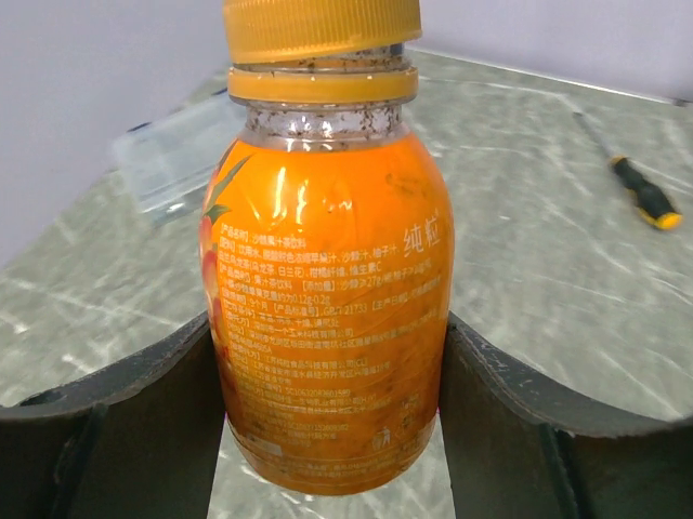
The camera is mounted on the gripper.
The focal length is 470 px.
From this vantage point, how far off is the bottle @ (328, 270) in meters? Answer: 0.091
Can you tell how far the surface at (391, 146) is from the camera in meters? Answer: 0.096
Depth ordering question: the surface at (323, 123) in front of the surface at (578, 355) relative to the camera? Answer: Yes
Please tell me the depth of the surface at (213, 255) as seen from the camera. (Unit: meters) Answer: 0.101
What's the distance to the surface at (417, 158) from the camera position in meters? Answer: 0.100
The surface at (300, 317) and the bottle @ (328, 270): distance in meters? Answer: 0.012
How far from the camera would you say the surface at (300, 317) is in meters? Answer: 0.096
